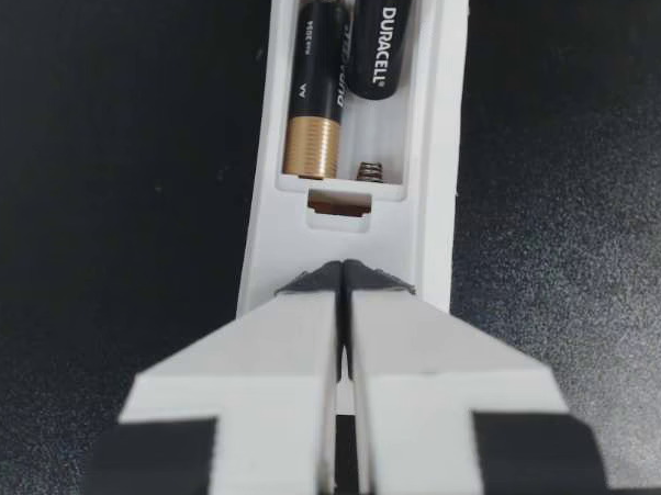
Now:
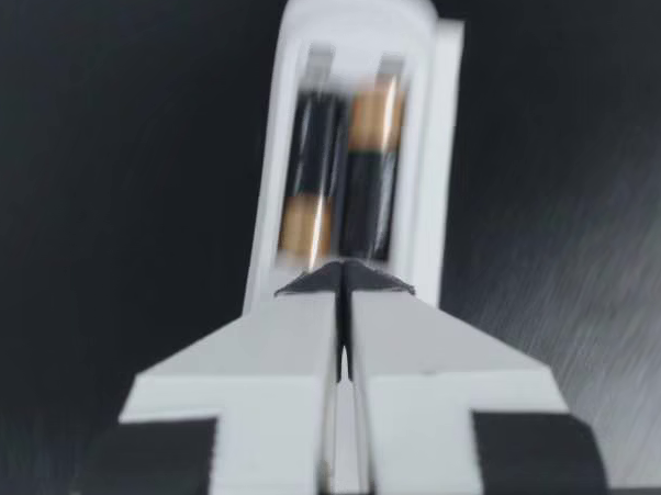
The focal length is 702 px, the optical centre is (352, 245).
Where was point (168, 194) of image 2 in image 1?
[165, 121]
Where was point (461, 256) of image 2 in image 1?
[478, 181]
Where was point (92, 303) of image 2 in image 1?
[89, 237]
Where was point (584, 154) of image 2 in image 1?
[610, 69]
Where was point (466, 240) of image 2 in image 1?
[483, 164]
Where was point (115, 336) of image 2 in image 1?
[114, 271]
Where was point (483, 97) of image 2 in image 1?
[500, 9]
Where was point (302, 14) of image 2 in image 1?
out of view
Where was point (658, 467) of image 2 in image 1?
out of view
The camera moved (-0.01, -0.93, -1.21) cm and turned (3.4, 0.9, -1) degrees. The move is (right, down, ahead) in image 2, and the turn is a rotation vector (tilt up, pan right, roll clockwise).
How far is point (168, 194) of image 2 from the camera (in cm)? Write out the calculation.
Match in image 1: (165, 121)
Lens distortion: small
Without the rotation = (165, 121) rotated by (-3.4, -0.9, 1) degrees = (157, 160)
Parallax in y = 160 - 194 = -34 px
Pixels from centre = 160 - 245 = -85 px
Depth = (focal length * move down - pixels from centre * move ahead) / parallax = (702 * (-0.93) - (-85) * (-1.21)) / (-34) = (-652.86 - 102.85) / (-34) = -755.71 / (-34) = 22.2 cm
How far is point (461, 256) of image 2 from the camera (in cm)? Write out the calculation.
Match in image 1: (478, 181)
Lens distortion: small
Without the rotation = (478, 181) rotated by (-3.4, -0.9, 1) degrees = (467, 225)
Parallax in y = 225 - 256 = -31 px
Pixels from centre = 225 - 245 = -20 px
Depth = (focal length * move down - pixels from centre * move ahead) / parallax = (702 * (-0.93) - (-20) * (-1.21)) / (-31) = (-652.86 - 24.2) / (-31) = -677.06 / (-31) = 21.8 cm
